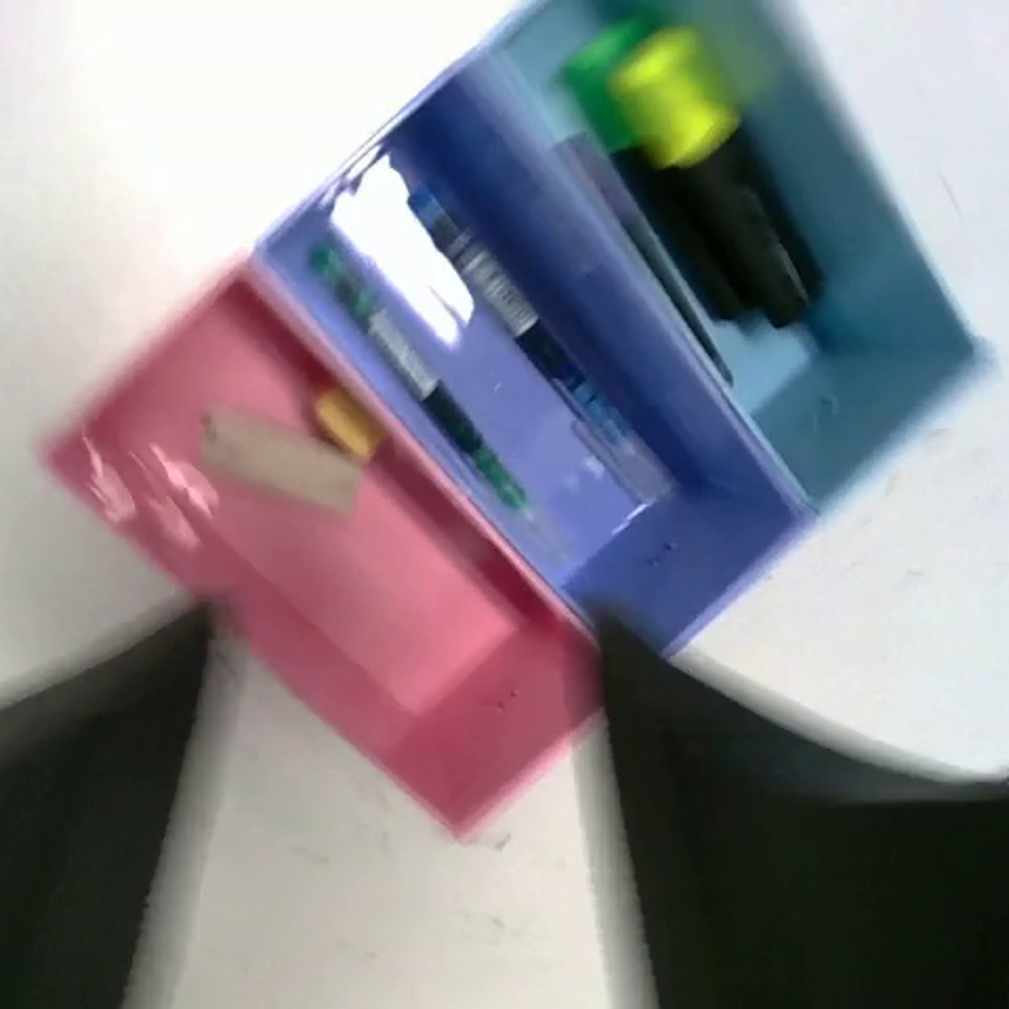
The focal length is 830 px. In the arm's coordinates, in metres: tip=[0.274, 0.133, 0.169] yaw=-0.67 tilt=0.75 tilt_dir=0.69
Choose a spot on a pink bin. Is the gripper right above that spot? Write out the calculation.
Pink bin: at (396, 610)
Going straight down, the gripper lands at: (342, 499)
Offset right in the picture ~ 0.020 m
Offset up in the picture ~ -0.043 m
Picture right, in the arm's axes = (cos(yaw), sin(yaw)) = (cos(-0.67), sin(-0.67)) = (0.784, -0.621)
Picture up, in the arm's axes = (-sin(yaw), cos(yaw)) = (0.621, 0.784)
Move = offset right * picture right + offset up * picture up = 0.020 * (0.784, -0.621) + (-0.043) * (0.621, 0.784) = (-0.011, -0.046) m
Target = tip + move = (0.274, 0.133) + (-0.011, -0.046) = (0.263, 0.087) m
Distance to move = sqrt((-0.011)**2 + (-0.046)**2) = 0.047 m
Lined up (within 0.02 m)? 0.047 >= 0.02, so no
